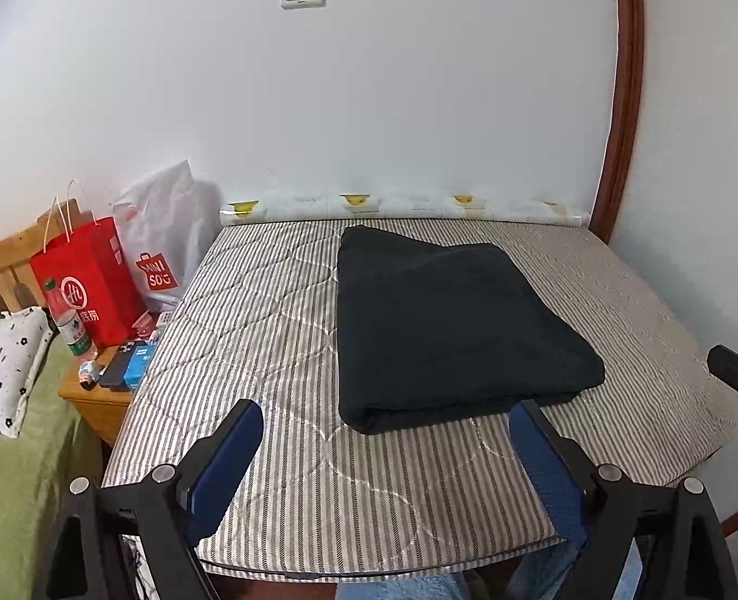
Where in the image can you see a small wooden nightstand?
[97,402]

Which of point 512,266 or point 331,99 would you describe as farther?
point 331,99

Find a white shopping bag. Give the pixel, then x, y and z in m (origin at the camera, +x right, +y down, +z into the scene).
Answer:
(165, 238), at (-0.425, -0.129, 0.602)

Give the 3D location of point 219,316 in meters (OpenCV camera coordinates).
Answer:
(-0.213, 0.023, 0.447)

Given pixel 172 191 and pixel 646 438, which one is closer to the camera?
pixel 646 438

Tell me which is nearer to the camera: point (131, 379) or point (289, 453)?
point (289, 453)

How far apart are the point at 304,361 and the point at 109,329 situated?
54.8cm

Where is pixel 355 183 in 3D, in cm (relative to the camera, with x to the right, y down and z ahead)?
(-3.1, -25.8, 71.5)

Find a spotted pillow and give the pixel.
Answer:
[4, 363]

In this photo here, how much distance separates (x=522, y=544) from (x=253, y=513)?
0.227 meters

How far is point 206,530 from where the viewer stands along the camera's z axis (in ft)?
0.211

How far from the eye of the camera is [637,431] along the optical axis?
0.270 meters

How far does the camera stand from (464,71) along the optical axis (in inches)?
22.96

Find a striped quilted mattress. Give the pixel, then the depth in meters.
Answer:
(283, 314), 0.453 meters

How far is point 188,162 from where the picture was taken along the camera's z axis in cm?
59.2

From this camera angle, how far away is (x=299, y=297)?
1.581ft

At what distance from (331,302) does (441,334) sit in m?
0.189

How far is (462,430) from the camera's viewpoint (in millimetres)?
302

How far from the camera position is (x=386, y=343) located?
0.327 m

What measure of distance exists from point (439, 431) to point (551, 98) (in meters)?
0.775

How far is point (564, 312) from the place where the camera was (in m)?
0.440

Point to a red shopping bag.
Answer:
[91, 281]
